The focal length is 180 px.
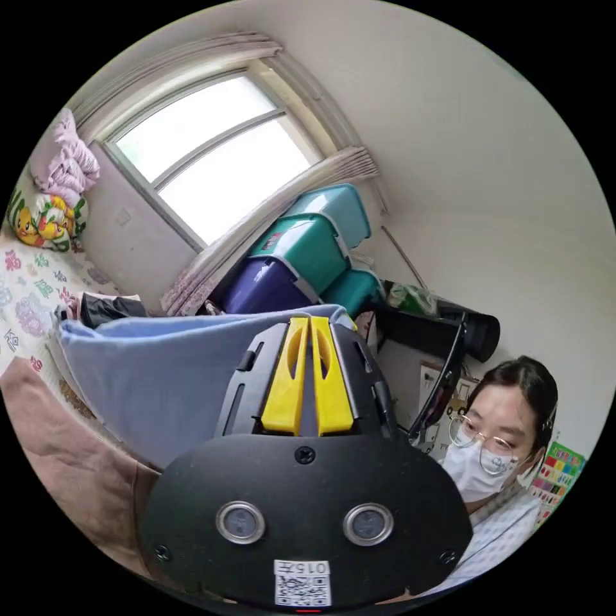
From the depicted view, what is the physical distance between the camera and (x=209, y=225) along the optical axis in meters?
1.125

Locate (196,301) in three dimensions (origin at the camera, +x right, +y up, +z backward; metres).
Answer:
(-0.624, 0.067, -0.871)

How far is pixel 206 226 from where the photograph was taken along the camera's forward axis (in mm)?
1112

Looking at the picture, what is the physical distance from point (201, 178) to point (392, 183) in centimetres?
207.4

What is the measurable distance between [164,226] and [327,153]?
5.561 feet

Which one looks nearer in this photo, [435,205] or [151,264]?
[151,264]

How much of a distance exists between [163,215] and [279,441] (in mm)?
1404

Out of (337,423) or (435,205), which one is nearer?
(337,423)

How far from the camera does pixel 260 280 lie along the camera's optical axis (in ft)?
2.355

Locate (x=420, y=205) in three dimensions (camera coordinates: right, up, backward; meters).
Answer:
(1.393, 1.371, -1.775)

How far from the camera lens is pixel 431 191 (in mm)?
1508

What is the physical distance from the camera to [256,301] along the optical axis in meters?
0.721

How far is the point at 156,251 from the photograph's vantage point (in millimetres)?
844

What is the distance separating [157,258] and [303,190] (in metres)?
1.107

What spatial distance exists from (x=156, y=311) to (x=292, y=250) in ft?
3.127

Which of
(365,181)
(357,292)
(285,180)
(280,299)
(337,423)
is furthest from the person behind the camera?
(365,181)

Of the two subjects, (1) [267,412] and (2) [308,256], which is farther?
(2) [308,256]

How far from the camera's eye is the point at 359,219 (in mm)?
994

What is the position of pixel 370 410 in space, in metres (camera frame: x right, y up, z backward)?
(0.024, -0.039, -0.064)

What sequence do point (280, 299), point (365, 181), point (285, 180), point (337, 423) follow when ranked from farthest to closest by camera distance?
point (365, 181)
point (285, 180)
point (280, 299)
point (337, 423)

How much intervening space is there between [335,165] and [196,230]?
129.4 cm

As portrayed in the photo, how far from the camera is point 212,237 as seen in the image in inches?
45.50

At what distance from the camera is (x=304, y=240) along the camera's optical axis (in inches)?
30.72
